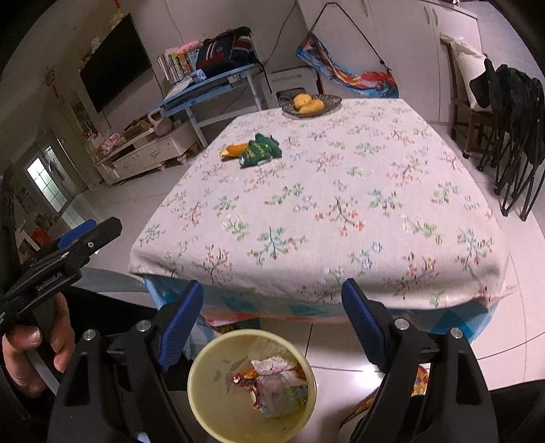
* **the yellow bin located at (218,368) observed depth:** 34.7 centimetres
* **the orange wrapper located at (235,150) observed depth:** 36.2 centimetres
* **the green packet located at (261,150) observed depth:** 32.2 centimetres
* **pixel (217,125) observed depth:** 162.6 centimetres
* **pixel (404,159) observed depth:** 24.1 centimetres
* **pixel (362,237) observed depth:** 18.1 centimetres
